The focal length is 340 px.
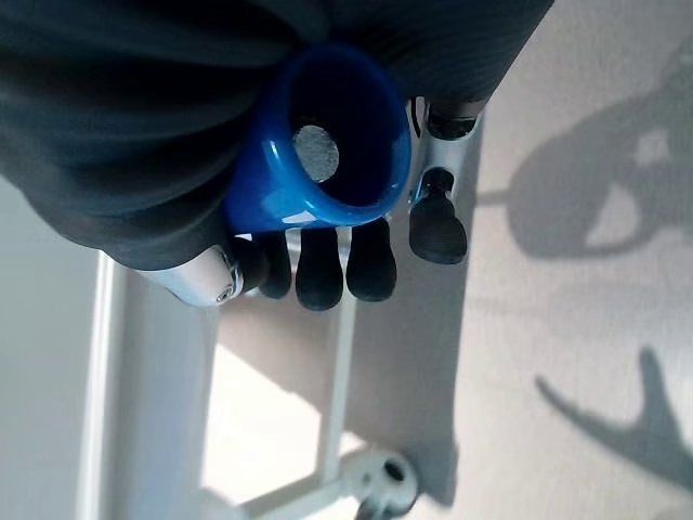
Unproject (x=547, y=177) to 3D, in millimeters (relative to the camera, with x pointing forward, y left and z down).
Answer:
(506, -321, -147)

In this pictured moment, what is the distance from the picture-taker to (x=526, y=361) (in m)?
0.519

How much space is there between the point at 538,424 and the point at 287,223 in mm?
581

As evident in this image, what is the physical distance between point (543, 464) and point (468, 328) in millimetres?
216

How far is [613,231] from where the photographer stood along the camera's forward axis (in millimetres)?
454

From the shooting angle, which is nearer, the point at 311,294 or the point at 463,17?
the point at 463,17

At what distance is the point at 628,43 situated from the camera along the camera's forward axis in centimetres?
44.4

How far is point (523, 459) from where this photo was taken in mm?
515

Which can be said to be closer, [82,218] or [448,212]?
[82,218]

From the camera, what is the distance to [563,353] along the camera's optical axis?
487mm

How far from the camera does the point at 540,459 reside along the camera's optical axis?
49.9 centimetres

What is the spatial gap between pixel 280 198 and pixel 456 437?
2.098ft

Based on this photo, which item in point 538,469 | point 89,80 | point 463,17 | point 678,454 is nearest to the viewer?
point 89,80

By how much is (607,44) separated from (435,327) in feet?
1.569

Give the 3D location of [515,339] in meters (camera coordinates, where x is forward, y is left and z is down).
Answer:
(0.530, -0.287, 0.098)

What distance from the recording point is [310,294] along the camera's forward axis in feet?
0.353

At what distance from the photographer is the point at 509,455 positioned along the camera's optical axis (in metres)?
0.529

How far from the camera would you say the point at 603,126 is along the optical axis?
18.19 inches

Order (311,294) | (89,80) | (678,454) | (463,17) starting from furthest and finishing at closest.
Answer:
(678,454)
(311,294)
(463,17)
(89,80)

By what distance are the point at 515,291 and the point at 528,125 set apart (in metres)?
0.256

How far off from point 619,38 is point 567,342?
1.371ft

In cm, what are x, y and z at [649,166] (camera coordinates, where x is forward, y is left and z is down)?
(43.0, -40.4, -14.0)

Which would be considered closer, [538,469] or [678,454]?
[678,454]
